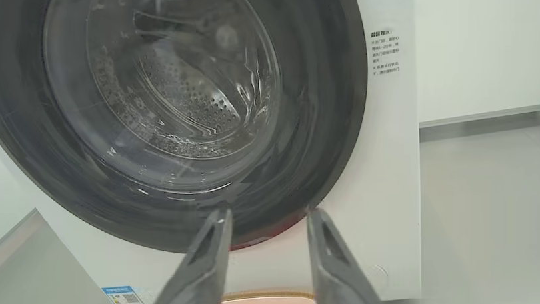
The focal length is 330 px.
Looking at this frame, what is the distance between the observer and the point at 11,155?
0.477 m

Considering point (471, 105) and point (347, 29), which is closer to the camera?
point (347, 29)

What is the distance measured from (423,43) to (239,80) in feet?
2.189

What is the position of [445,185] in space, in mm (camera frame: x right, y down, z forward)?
(469, 87, 867)

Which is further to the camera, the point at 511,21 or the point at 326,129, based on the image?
the point at 511,21

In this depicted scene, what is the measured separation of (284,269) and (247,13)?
37.9cm

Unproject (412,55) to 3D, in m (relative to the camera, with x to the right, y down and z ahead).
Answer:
(0.158, -0.106, 0.384)

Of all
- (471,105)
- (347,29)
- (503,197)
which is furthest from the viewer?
(471,105)

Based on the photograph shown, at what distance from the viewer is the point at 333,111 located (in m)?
0.402

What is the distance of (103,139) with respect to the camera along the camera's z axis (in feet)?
1.633

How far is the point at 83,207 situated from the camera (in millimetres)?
500

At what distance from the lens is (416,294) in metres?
0.541

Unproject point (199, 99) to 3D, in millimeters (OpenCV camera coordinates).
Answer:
(-99, -72, 489)

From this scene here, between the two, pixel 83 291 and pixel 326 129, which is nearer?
pixel 326 129

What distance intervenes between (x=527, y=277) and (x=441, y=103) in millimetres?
570

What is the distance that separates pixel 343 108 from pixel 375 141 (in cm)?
6.9

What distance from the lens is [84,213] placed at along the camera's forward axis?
503mm

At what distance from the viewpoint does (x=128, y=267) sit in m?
0.572

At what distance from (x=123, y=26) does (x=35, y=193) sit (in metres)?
0.296

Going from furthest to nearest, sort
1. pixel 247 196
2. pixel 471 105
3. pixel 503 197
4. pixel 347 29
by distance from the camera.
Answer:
pixel 471 105 → pixel 503 197 → pixel 247 196 → pixel 347 29

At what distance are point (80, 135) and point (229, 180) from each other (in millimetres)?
221

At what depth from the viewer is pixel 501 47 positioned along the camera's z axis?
35.57 inches

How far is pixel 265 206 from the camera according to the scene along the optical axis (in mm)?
457
